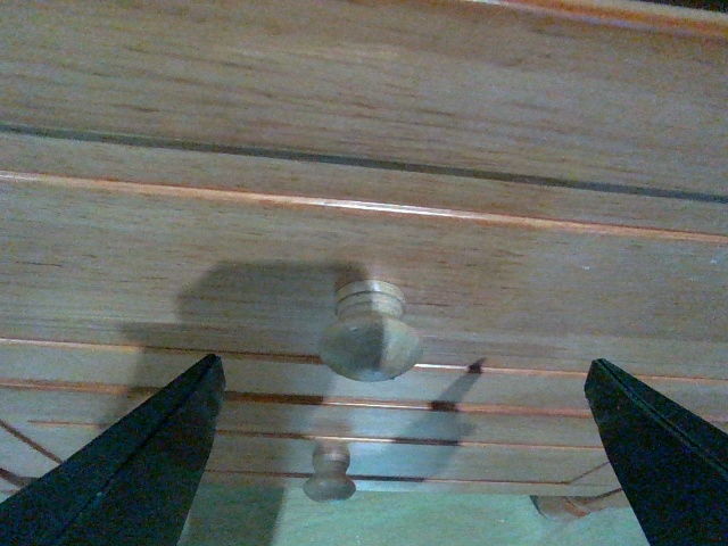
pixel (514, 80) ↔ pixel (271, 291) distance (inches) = 2.5
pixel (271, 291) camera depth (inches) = 3.9
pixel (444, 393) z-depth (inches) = 6.0
